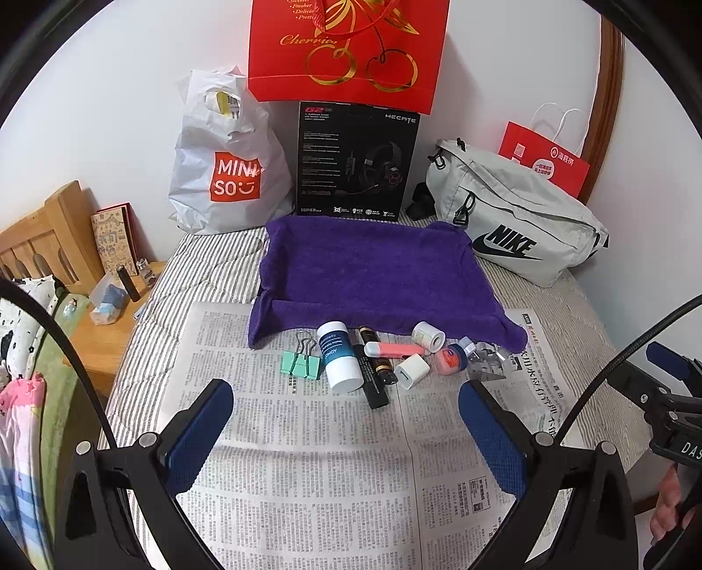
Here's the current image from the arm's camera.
> Is the point at (236, 334) set back farther from the camera than the point at (203, 237)? Write 1 for yes and 0 for no.
0
> Could you estimate how far the point at (562, 198) is from the camera? Measure in centimetres.
It's roughly 38.4 cm from the lens.
> How do the point at (288, 105) and the point at (328, 433) compare, which is closer to the camera?
The point at (328, 433) is closest.
> Which has the larger distance to the camera, the point at (290, 162) or the point at (194, 375)?
The point at (290, 162) is further away.
